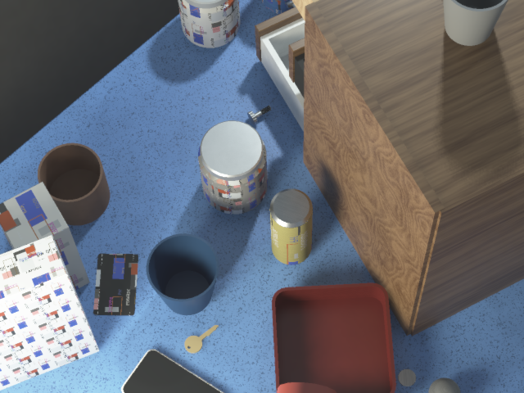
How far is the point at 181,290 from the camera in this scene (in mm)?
1802

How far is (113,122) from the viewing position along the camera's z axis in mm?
1910

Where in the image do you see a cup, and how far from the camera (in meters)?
[183, 273], 1.812 meters

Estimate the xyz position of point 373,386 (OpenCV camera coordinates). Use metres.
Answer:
(0.141, 0.240, 1.744)

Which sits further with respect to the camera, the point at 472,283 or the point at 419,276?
the point at 472,283

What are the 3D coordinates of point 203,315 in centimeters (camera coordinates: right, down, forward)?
(-7.6, 15.5, 179.1)

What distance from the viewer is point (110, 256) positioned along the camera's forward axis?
5.994 feet

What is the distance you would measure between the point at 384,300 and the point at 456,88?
383mm

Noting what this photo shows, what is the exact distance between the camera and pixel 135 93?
192.8 centimetres

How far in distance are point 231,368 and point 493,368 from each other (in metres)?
0.33

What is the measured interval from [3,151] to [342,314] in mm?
738

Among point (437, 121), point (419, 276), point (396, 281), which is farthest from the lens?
point (396, 281)

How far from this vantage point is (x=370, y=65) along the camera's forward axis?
1486 millimetres

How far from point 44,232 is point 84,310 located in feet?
0.62

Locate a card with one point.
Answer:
(115, 284)

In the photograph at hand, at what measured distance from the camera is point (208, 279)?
5.897ft

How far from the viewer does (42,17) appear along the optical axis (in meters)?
2.06

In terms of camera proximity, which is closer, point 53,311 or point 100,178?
point 53,311

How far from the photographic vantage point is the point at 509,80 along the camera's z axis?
4.837 feet
